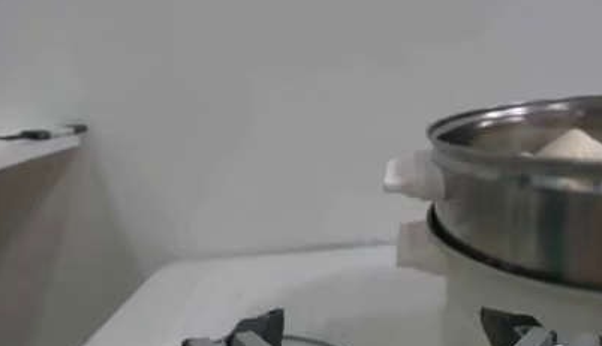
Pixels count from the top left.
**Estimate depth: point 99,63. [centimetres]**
73.0

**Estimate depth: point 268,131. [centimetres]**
72.2

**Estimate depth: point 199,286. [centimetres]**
68.1

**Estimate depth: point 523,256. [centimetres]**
27.5

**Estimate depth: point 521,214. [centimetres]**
26.9

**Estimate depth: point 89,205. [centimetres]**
78.6

